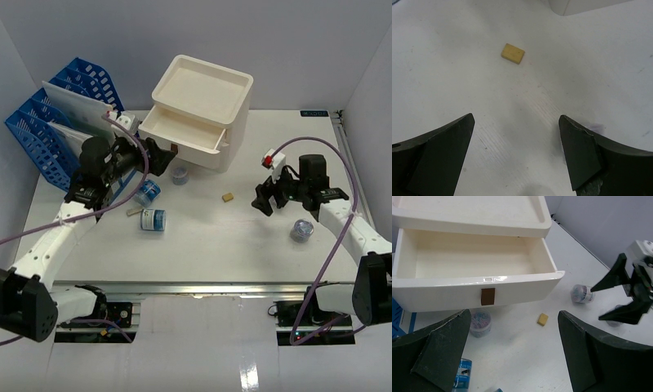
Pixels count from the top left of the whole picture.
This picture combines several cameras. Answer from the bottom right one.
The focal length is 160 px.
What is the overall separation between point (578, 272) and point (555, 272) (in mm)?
401

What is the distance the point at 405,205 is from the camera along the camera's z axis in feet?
0.81

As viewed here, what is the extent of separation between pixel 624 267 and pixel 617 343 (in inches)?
14.27

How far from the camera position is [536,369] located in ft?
1.31

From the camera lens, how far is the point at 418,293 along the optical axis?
21.5 centimetres

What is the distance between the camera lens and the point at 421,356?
77 mm

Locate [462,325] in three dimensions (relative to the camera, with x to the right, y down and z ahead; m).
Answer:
(-0.047, 0.024, 0.132)

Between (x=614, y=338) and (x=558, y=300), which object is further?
(x=558, y=300)

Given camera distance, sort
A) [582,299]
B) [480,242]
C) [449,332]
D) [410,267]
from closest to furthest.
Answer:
[449,332] < [410,267] < [480,242] < [582,299]

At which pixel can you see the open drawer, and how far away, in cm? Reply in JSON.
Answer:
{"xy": [474, 257], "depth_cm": 33.0}

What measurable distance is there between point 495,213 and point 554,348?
1.173 feet

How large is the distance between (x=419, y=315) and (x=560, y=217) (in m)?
0.79

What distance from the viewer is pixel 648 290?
295mm

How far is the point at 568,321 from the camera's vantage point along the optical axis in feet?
0.38

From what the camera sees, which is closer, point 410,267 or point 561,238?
point 410,267

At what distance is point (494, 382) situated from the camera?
36.2cm

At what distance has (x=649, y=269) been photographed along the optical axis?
0.31 metres

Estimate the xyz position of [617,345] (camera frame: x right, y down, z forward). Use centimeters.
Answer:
(4.1, 2.1, 6.7)
